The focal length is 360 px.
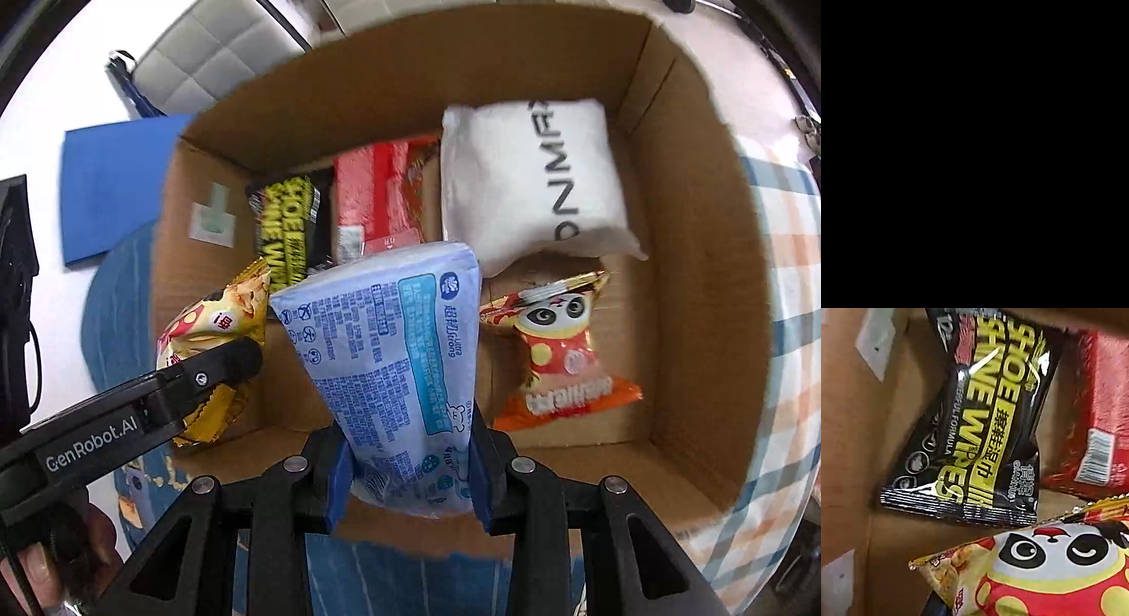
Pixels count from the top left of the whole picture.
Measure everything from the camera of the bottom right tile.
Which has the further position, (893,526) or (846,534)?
(893,526)

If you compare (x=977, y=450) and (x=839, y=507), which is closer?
(x=839, y=507)

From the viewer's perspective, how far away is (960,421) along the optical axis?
0.547 feet

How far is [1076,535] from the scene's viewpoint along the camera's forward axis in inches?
3.49

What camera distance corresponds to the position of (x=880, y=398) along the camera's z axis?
16.5 cm

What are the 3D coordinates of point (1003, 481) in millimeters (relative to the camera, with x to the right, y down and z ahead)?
(14, 10, 175)

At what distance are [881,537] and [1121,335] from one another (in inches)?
7.27

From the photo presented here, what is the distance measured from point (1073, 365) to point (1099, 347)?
0.068 ft

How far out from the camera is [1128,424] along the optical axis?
0.554ft

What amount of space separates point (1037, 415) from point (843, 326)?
0.106 m

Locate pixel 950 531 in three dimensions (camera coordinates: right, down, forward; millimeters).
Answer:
(-13, 36, 183)

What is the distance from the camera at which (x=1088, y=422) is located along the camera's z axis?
169 mm

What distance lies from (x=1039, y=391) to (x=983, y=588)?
0.385 feet

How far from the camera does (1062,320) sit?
0.197 metres

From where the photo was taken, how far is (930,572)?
0.098 metres

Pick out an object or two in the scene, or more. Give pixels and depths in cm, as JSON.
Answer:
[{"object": "barcode", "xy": [1096, 457], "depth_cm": 16.6}, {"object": "open brown cardboard box", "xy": [834, 435], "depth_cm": 11.9}]

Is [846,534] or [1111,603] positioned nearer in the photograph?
[1111,603]

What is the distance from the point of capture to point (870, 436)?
16.0cm
